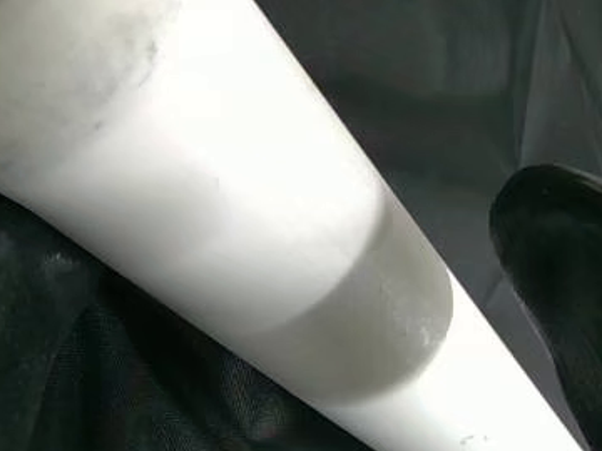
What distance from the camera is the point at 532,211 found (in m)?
0.088

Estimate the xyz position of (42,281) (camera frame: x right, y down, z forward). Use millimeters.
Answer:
(-27, 6, 69)

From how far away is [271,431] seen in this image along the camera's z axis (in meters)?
0.121

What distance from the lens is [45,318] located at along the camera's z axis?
0.232 feet

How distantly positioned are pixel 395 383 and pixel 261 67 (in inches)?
2.13

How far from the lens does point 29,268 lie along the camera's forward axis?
0.219 ft

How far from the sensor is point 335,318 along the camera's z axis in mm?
93

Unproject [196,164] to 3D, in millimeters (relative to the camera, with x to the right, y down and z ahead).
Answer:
(-11, -6, 70)

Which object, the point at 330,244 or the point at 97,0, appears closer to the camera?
the point at 97,0

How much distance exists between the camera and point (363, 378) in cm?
10.1

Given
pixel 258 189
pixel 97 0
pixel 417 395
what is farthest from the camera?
pixel 417 395

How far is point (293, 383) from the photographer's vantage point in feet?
0.338

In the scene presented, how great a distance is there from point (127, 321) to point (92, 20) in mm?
53

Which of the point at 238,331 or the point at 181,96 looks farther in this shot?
the point at 238,331

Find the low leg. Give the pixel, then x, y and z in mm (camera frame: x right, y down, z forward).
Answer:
[249,222], at (-6, 0, 78)

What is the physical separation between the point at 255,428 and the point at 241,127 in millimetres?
65

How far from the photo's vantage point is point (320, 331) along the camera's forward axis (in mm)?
94

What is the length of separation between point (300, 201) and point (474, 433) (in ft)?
0.200
